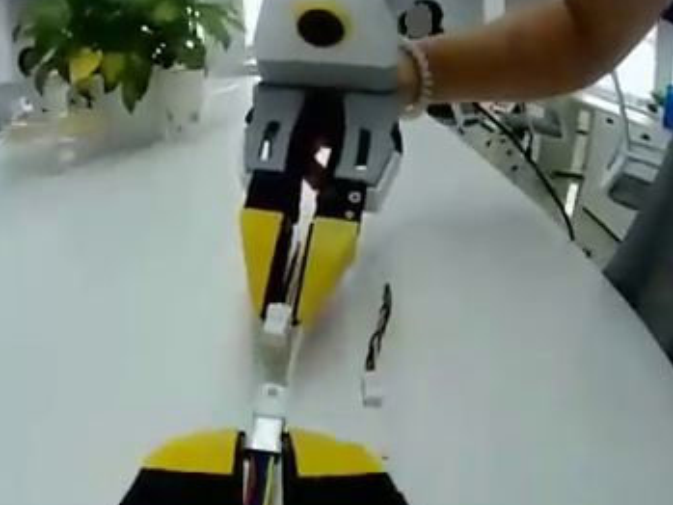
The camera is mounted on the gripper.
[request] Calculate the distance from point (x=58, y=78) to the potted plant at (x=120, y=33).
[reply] 15.8 cm.
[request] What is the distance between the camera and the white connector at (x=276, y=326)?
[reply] 16.4 cm.
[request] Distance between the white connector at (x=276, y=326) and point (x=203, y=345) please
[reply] 6.7 cm.
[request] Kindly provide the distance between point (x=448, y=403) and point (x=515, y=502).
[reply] 6.2 cm.
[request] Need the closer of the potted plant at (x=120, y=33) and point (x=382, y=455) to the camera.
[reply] Point (x=382, y=455).
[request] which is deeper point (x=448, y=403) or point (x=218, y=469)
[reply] Point (x=448, y=403).
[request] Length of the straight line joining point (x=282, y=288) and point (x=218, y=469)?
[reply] 10.8 cm.
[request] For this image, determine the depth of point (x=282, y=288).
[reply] 18.7 cm.
